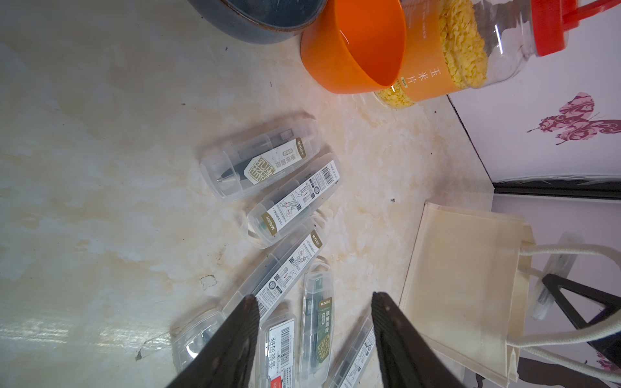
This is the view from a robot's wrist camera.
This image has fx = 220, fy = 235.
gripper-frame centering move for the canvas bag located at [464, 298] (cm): 23.9 right, 21.5 down
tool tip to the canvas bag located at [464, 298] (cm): 36.3
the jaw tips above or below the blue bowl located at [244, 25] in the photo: below
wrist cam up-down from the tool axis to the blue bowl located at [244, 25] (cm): 11.4 up
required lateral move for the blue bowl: left
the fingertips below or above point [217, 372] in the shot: above
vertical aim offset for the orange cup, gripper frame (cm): 12.1 up
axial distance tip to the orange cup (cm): 26.9
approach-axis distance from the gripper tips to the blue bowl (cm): 12.6
